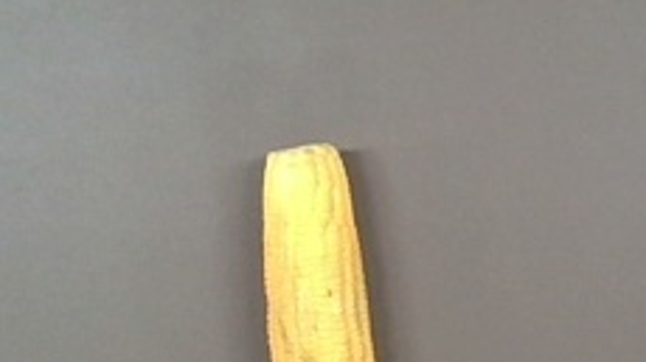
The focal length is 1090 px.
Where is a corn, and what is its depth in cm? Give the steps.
Pixel: (321, 346)
Edges: (268, 306), (366, 297)
Size in pixels = sqrt((366 - 268)^2 + (306 - 297)^2) = 98 px
Actual size: about 4.8 cm
Distance from the camera = focal length * actual size / size in pixels = 1090 * 4.8 / 98 = 53.4 cm
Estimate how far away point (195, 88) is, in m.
0.55
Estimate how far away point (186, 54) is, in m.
0.55
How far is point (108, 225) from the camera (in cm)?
56.2
